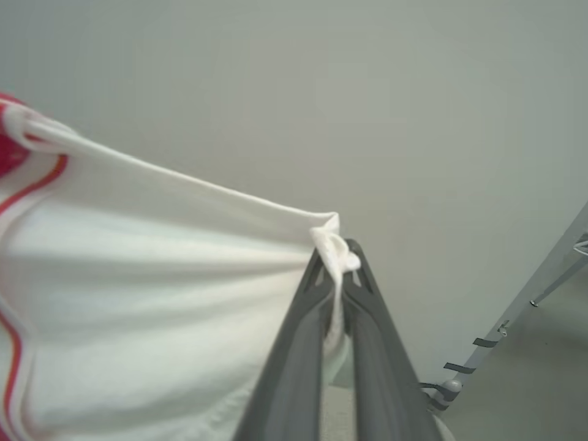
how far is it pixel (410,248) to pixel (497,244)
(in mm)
Somewhere around 143 mm.
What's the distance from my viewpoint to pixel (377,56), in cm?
Close to 34.9 cm.
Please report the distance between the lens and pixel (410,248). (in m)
0.496 m, roughly.
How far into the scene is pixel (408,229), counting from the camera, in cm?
Roughly 47.7 cm.
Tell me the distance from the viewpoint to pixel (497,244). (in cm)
It's about 46.0 cm away.
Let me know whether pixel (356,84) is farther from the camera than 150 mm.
yes
